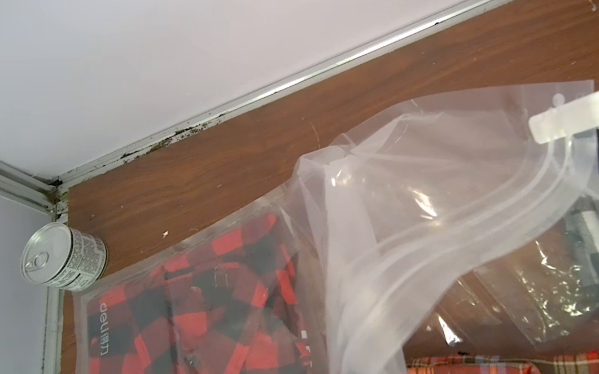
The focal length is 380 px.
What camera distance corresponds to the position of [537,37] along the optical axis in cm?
46.1

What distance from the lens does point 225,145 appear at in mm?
565

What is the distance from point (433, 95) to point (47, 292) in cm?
60.1

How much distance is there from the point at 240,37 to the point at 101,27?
0.157 metres

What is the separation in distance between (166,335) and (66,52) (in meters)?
0.335

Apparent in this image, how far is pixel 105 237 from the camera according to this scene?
0.575m

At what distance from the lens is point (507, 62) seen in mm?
463

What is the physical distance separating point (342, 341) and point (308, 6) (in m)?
0.459

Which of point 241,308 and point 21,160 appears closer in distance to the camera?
point 241,308

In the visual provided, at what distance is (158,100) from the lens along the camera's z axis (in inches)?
22.27

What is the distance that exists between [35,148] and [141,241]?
21.4 centimetres

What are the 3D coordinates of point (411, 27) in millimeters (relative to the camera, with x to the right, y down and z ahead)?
(165, -218, 528)

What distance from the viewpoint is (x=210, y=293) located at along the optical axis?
0.484 m

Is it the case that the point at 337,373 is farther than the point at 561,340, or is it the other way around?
the point at 561,340

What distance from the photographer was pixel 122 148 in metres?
0.628

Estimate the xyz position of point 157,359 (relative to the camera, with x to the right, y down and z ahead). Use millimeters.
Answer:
(-161, 186, 473)

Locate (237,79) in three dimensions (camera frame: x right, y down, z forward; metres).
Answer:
(-0.086, -0.147, 0.561)

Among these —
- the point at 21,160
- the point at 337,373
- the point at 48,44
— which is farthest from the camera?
the point at 21,160

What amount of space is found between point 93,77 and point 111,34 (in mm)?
73

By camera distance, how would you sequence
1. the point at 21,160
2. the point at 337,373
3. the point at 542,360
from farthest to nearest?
the point at 21,160, the point at 542,360, the point at 337,373

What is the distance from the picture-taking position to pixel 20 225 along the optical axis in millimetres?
609

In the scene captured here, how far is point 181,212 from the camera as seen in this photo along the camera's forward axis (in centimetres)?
54.8

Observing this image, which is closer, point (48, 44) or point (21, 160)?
point (48, 44)
